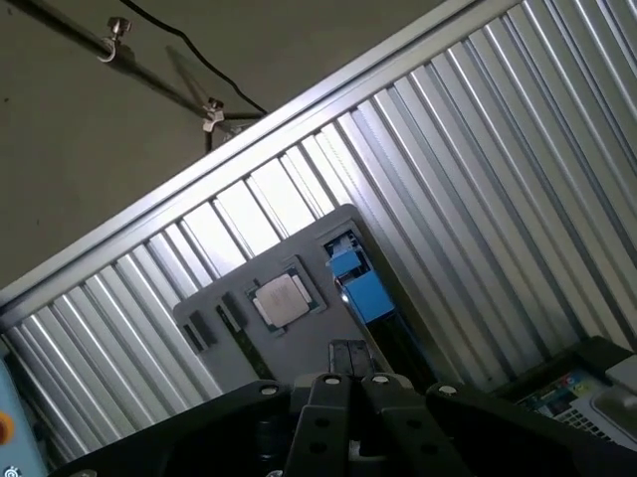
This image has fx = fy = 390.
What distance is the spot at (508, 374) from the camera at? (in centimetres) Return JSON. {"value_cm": 39.1}
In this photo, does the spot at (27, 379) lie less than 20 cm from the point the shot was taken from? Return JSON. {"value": false}
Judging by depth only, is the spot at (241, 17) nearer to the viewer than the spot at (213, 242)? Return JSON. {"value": false}
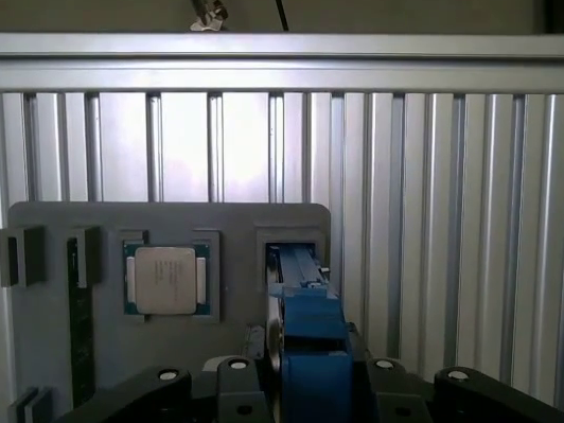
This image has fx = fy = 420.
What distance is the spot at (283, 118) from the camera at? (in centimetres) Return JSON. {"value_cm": 27.1}
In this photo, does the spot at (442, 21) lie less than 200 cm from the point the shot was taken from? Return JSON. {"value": true}
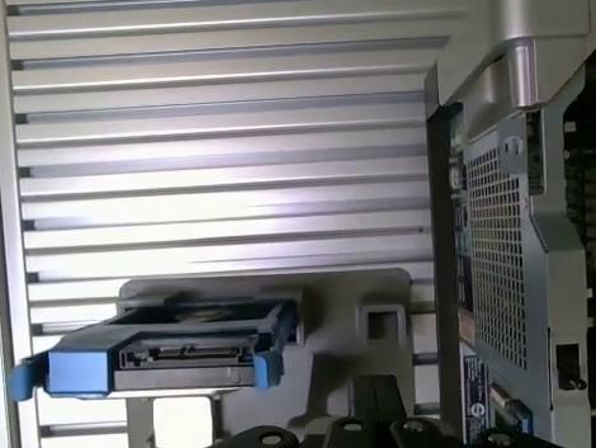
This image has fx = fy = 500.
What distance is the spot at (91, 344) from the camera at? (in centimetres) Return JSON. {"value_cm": 23.3}
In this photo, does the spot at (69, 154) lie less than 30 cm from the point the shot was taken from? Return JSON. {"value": false}
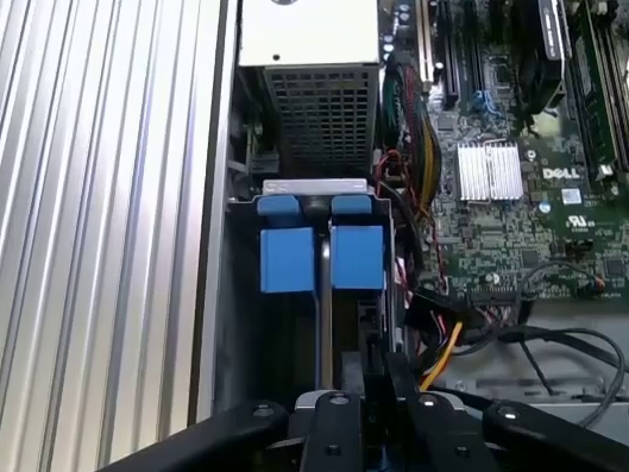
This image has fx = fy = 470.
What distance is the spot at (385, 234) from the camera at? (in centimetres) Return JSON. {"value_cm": 20.0}
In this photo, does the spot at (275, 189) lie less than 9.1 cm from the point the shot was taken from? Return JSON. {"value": false}
